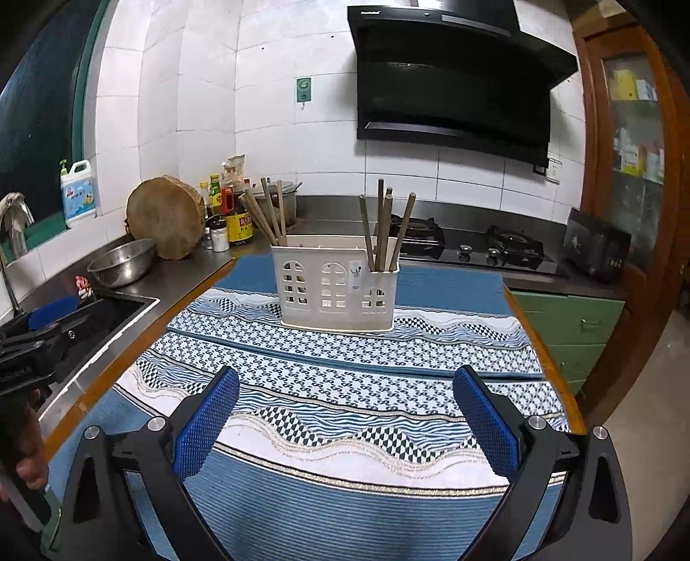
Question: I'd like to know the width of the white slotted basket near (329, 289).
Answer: Best guess: 187 mm.

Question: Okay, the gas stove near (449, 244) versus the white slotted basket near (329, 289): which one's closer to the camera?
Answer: The white slotted basket is closer.

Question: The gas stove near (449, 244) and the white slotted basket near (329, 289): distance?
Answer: Somewhere around 697 mm.

